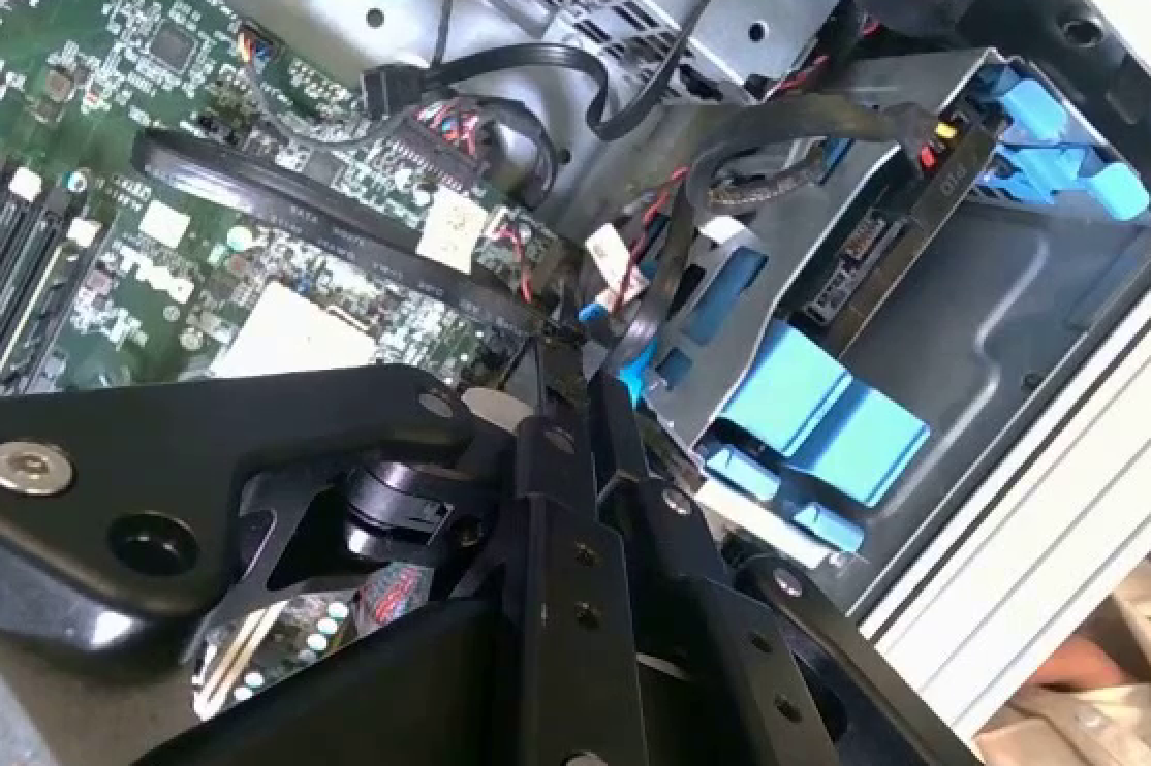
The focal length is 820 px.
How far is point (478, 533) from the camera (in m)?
0.112
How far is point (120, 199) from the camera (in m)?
0.278
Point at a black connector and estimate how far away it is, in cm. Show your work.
Pixel: (391, 89)
Opposite edges: (365, 95), (424, 88)
Apparent span = √((424 − 365)² + (95 − 88)²) = 59 px
Real span ≈ 2.0 cm
Distance = focal length × real span / apparent span = 820 × 2.0 / 59 = 27.8 cm
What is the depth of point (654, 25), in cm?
22.5
